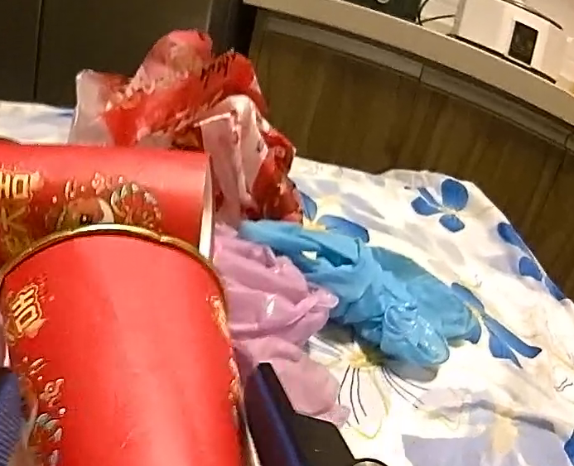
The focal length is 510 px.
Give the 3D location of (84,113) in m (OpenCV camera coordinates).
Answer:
(-0.092, -0.057, 0.219)

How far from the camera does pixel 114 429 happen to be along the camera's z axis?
94mm

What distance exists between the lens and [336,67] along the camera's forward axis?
0.888m

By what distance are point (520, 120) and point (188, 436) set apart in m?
0.888

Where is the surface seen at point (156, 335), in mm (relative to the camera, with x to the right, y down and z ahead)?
(-30, 24, 113)

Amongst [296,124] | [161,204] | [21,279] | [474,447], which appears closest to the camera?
[21,279]

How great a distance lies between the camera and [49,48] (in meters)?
0.874

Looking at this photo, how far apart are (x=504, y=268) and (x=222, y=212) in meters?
0.290

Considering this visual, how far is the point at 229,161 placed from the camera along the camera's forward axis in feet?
0.796

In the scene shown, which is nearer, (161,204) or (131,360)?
(131,360)

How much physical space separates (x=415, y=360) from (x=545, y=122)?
76.5 cm

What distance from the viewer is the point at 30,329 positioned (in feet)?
0.368

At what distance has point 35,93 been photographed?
924 millimetres

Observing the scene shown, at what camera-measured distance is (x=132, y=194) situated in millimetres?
158

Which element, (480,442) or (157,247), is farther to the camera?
(480,442)

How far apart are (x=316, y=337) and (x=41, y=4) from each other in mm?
922

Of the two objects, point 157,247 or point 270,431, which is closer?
point 270,431

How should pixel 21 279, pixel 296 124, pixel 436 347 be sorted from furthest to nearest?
pixel 296 124, pixel 436 347, pixel 21 279

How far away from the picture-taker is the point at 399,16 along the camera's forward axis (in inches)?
43.11

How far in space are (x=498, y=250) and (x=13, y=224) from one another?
42.3cm

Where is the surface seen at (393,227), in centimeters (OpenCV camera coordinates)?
(8.8, -0.5, 40.8)

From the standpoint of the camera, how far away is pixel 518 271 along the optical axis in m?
0.421

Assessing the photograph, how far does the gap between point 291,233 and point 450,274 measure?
18.4cm
